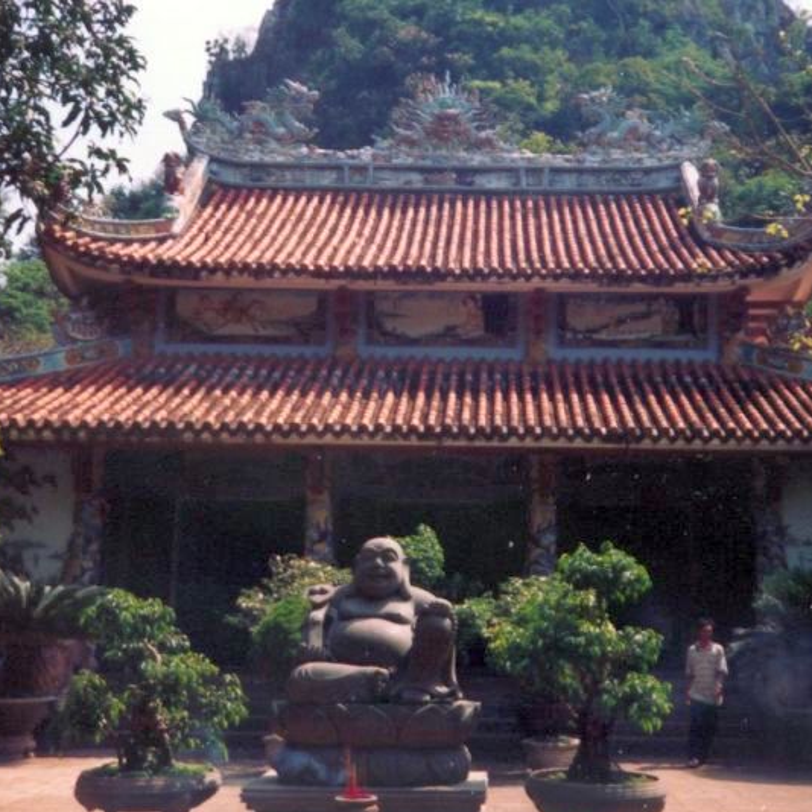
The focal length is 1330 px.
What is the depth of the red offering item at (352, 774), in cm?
661.9
